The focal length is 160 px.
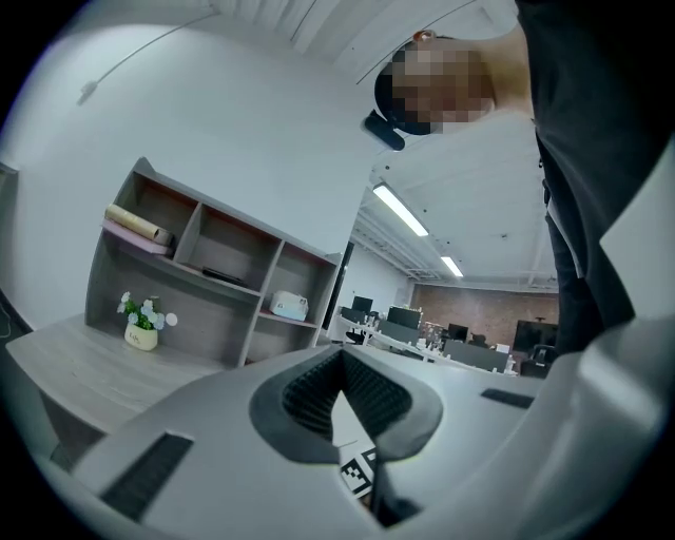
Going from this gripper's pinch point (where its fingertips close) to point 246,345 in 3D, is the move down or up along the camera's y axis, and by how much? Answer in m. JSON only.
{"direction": "down", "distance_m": 0.204}

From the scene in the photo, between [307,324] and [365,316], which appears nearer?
[307,324]

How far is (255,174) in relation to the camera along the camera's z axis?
0.565 m

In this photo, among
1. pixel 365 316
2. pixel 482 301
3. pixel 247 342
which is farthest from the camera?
pixel 482 301

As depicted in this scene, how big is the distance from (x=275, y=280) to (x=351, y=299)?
312.1cm

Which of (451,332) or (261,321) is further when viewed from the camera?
(451,332)

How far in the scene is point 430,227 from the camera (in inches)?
103.18

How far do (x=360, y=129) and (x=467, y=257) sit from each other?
3.600m

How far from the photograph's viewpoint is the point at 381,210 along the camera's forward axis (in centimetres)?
260.4

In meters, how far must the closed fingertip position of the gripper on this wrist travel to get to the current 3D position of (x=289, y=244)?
0.513

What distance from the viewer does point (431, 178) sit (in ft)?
5.460

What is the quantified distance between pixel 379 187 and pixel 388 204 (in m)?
0.300

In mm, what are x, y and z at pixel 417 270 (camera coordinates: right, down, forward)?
(2224, 10, 4206)

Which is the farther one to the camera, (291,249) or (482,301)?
(482,301)

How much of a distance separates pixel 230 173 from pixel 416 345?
255.6cm

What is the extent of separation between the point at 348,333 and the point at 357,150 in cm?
309.8

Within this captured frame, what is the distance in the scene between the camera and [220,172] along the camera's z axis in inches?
19.15

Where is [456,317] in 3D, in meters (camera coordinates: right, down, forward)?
(3.257, 1.321, 3.709)

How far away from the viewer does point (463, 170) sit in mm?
1344

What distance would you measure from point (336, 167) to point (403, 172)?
144.2 centimetres

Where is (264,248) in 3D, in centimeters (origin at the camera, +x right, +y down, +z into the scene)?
(-29.7, -8.8, 60.5)

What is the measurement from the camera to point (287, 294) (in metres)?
0.589

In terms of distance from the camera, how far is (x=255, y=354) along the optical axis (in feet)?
1.918

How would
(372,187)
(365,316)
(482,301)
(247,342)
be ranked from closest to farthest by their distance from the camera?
(247,342) < (372,187) < (365,316) < (482,301)

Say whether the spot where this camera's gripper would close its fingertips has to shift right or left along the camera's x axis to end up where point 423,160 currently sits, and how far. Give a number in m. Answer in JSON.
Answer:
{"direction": "right", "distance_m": 0.968}

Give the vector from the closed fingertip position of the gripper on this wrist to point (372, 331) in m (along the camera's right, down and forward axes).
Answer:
(0.569, 0.969, 2.400)

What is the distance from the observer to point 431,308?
428.5cm
